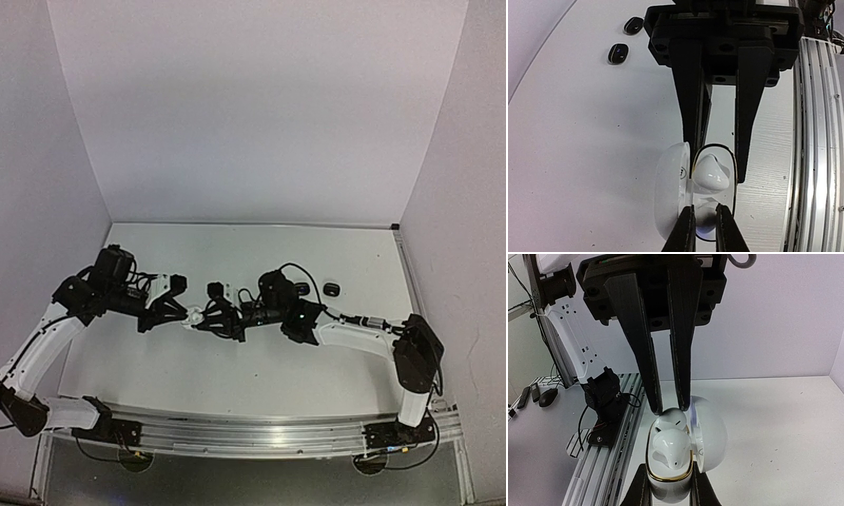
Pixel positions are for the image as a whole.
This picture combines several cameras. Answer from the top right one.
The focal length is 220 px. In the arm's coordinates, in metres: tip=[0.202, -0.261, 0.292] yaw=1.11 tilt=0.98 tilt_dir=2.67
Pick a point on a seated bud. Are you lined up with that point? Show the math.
Seated bud: at (712, 172)
Spot straight below the gripper: (706, 215)
Offset right in the image ≈ 0.002 m
Offset up in the image ≈ 0.021 m
Image right, in the arm's axes = (cos(yaw), sin(yaw)) = (cos(1.11), sin(1.11)) = (0.445, 0.896)
Image up, in the arm's axes = (-sin(yaw), cos(yaw)) = (-0.896, 0.445)
Move = offset right × image right + offset up × image up = 0.002 × (0.445, 0.896) + 0.021 × (-0.896, 0.445) = (-0.018, 0.011) m
New position = tip + move = (0.202, -0.261) + (-0.018, 0.011) = (0.184, -0.250) m
Length of the move = √((-0.018)² + 0.011²) = 0.021 m
Lined up (within 0.02 m)? 0.021 ≥ 0.02, so no
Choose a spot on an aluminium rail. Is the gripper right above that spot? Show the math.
Aluminium rail: at (819, 163)
Spot straight below the gripper: (706, 215)
Offset right in the image ≈ 0.218 m
Offset up in the image ≈ 0.089 m
Image right, in the arm's axes = (cos(yaw), sin(yaw)) = (cos(1.11), sin(1.11)) = (0.445, 0.896)
Image up, in the arm's axes = (-sin(yaw), cos(yaw)) = (-0.896, 0.445)
Move = offset right × image right + offset up × image up = 0.218 × (0.445, 0.896) + 0.089 × (-0.896, 0.445) = (0.017, 0.235) m
New position = tip + move = (0.202, -0.261) + (0.017, 0.235) = (0.219, -0.026) m
Length of the move = √(0.017² + 0.235²) = 0.236 m
Lined up (within 0.02 m)? 0.236 ≥ 0.02, so no
